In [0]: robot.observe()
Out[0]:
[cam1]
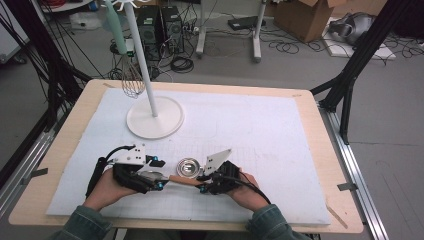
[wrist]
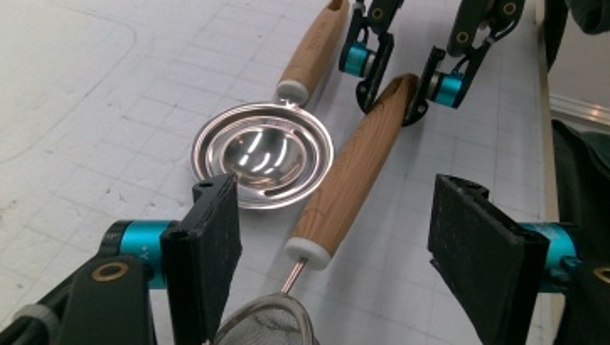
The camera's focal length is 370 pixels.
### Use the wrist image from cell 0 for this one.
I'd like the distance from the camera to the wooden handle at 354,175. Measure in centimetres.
15.3

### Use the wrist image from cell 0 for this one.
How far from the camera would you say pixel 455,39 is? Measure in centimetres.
17.9

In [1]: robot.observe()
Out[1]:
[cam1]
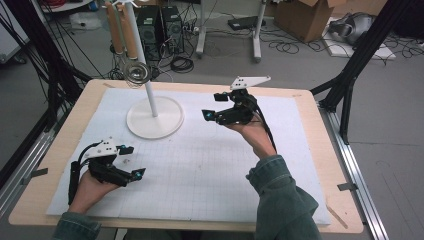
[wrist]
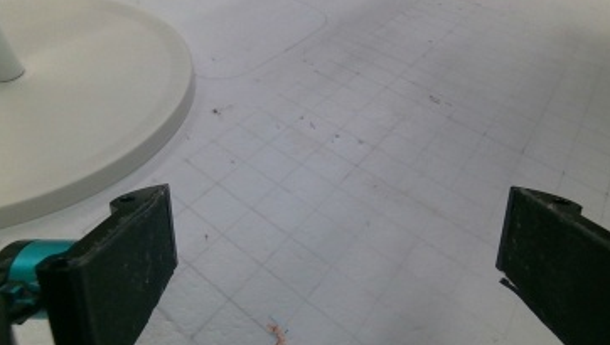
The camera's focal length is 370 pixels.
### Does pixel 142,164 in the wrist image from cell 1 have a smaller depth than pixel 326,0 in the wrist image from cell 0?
Yes

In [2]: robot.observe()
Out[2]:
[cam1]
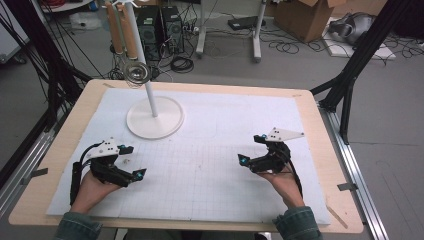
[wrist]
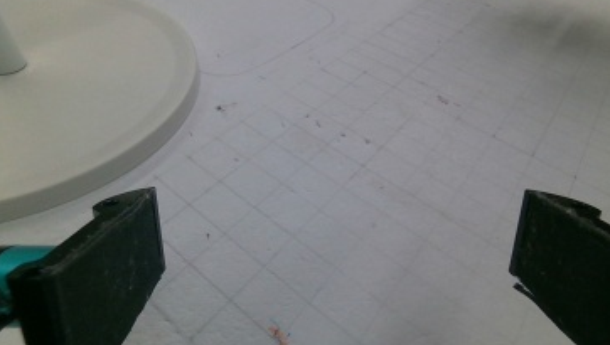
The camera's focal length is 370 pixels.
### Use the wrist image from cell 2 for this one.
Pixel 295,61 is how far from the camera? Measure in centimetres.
26.1

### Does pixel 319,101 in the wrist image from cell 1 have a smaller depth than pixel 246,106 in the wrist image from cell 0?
No

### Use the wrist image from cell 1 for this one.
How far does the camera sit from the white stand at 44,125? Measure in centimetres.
18.6

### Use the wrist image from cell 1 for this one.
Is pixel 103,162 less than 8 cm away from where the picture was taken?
No

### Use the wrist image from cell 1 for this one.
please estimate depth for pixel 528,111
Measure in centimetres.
25.4

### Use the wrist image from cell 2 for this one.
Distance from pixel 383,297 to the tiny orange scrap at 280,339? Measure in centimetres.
4.5

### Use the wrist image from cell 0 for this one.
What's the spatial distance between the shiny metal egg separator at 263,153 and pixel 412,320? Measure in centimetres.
10.6

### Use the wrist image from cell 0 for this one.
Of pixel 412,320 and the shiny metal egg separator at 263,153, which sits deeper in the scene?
shiny metal egg separator at 263,153

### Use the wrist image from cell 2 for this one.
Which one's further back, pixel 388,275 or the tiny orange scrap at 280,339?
pixel 388,275

